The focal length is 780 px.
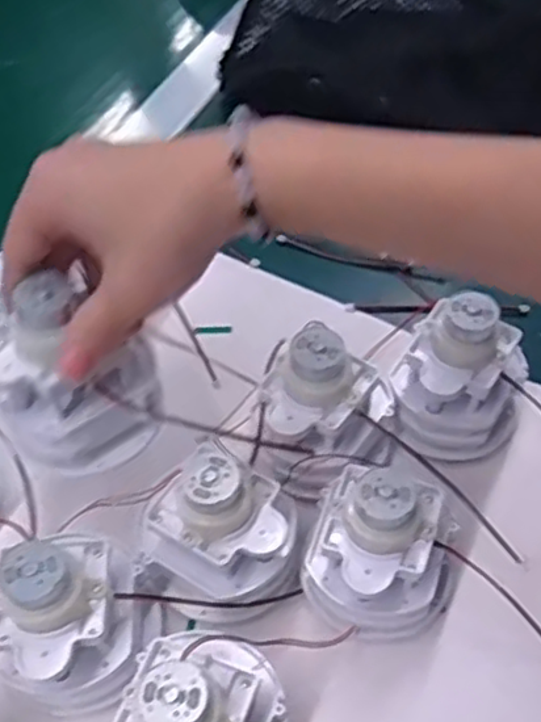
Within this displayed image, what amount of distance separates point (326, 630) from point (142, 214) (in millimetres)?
204

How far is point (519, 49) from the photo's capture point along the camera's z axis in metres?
0.500

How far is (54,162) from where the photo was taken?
297 millimetres

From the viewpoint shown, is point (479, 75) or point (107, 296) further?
point (479, 75)

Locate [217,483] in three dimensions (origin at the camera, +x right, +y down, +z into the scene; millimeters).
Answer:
(-21, 48, 306)

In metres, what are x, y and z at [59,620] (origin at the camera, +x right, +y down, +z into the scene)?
(-0.079, 0.097, 0.291)

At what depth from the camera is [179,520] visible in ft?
1.056

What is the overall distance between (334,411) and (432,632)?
0.112 meters

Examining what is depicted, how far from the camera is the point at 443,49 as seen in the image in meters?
0.509

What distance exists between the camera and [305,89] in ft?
1.700

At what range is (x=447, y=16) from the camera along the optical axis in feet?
1.650

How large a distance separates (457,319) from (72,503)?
0.659 ft

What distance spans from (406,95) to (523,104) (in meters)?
0.076

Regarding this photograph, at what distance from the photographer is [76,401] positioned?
13.21 inches

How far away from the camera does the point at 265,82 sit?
20.96 inches

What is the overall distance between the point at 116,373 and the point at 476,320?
6.39 inches

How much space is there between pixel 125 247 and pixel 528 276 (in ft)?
0.476

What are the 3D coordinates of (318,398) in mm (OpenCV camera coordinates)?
(22, 17, 351)

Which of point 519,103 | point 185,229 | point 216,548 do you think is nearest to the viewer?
point 185,229

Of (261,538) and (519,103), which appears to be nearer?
(261,538)

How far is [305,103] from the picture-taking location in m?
0.521

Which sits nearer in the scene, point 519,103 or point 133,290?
point 133,290

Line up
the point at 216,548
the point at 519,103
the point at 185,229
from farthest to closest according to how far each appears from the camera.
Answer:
the point at 519,103 > the point at 216,548 > the point at 185,229
